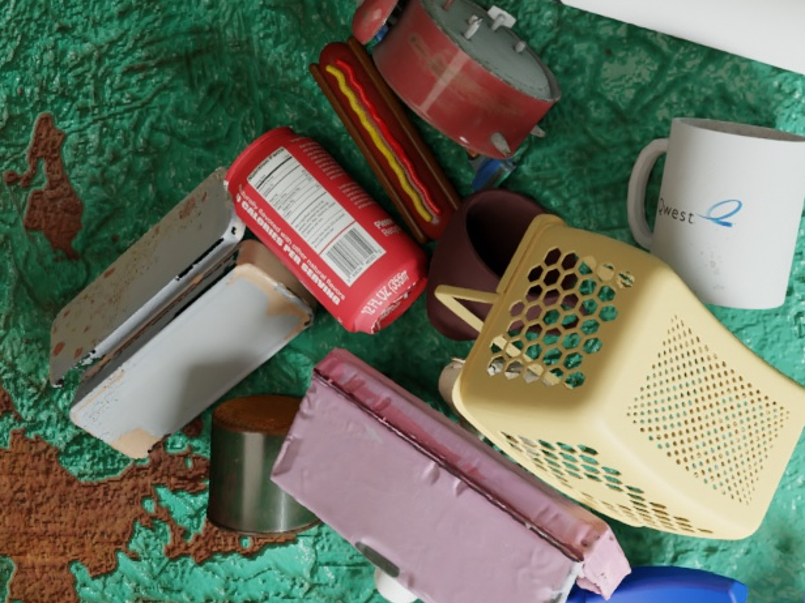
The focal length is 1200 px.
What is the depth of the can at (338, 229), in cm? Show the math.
Edge pixels: (246, 147), (404, 311)
True size: about 15.5 cm
Apparent size = sqrt((404 - 246)^2 + (311 - 147)^2) = 228 px
Distance from the camera = focal length * true size / apparent size = 1200 * 15.5 / 228 = 81.6 cm
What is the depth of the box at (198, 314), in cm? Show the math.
Edge pixels: (72, 422), (272, 253)
True size: about 19.7 cm
Apparent size = sqrt((272 - 72)^2 + (422 - 253)^2) = 262 px
Distance from the camera = focal length * true size / apparent size = 1200 * 19.7 / 262 = 90.2 cm
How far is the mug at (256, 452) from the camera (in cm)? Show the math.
Edge pixels: (262, 394), (262, 534)
True size: about 10.2 cm
Apparent size = 534 - 394 = 140 px
Distance from the camera = focal length * true size / apparent size = 1200 * 10.2 / 140 = 87.4 cm
